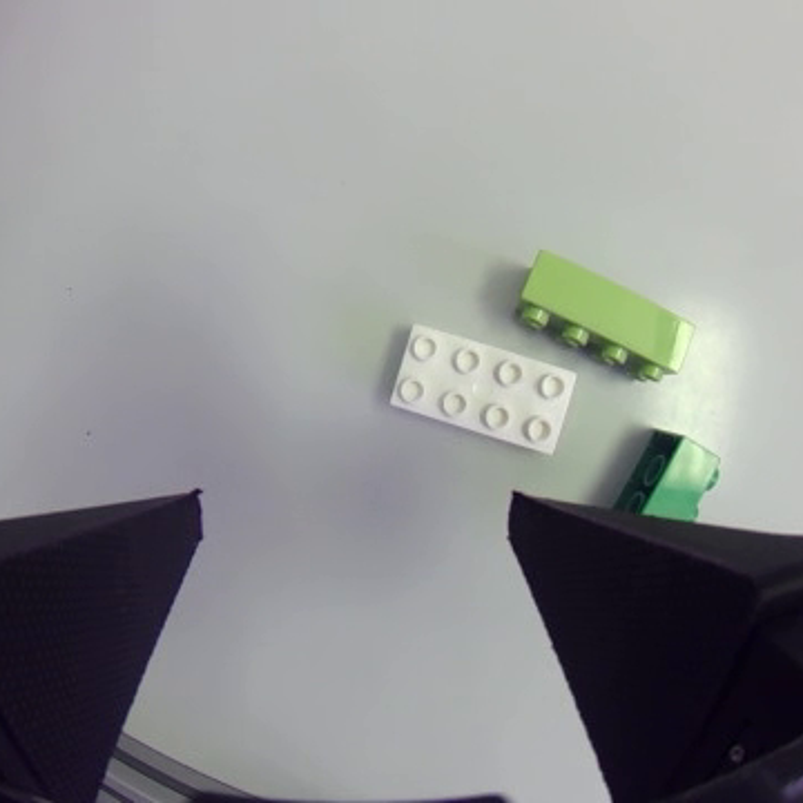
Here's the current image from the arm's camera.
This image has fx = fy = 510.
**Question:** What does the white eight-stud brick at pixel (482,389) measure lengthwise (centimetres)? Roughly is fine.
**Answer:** About 6 cm.

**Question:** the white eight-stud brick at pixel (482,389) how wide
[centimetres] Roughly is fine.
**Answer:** About 3 cm.

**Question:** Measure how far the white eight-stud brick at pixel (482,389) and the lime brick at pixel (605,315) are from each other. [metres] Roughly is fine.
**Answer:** About 0.05 m.

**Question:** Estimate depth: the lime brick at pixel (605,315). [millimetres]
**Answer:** About 157 mm.

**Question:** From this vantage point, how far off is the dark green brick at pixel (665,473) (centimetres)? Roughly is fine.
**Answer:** About 15 cm.

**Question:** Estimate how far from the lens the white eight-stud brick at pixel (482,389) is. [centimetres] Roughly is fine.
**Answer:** About 18 cm.

